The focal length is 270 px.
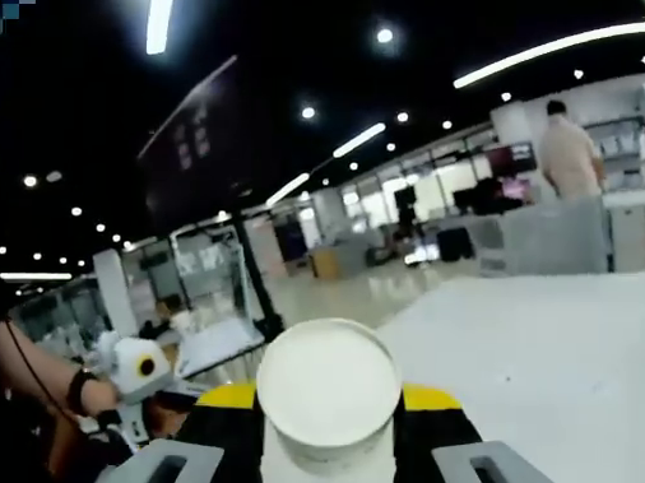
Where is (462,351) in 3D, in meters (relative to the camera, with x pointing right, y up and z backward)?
(0.342, -0.261, -0.559)

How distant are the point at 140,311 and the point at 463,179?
7720mm

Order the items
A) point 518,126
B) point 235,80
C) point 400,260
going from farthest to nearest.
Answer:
point 400,260 > point 518,126 > point 235,80

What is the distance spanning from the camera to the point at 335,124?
4.167 m

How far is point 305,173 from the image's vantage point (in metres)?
5.566

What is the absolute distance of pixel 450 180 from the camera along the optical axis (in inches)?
202.28

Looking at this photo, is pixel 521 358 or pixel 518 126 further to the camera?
pixel 518 126

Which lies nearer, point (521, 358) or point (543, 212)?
point (521, 358)

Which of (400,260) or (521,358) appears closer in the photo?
(521,358)

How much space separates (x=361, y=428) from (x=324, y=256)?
5.212 m

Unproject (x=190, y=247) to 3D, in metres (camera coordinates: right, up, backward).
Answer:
(-2.975, -0.095, -5.619)

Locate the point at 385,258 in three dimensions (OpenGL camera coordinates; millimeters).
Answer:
(1286, -328, -5425)

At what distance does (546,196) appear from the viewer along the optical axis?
2.531 meters

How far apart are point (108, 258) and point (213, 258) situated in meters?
2.634

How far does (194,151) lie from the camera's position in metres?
0.665

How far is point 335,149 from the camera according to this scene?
5.036m

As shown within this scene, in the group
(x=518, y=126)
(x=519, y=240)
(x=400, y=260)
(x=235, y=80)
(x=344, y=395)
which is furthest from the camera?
(x=400, y=260)

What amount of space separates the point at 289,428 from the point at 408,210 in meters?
5.145

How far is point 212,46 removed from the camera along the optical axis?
1853 millimetres

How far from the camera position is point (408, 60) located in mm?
2814

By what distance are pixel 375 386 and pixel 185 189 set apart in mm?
791

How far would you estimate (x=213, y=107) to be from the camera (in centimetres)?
59.6

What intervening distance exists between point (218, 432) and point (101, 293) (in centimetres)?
668.3
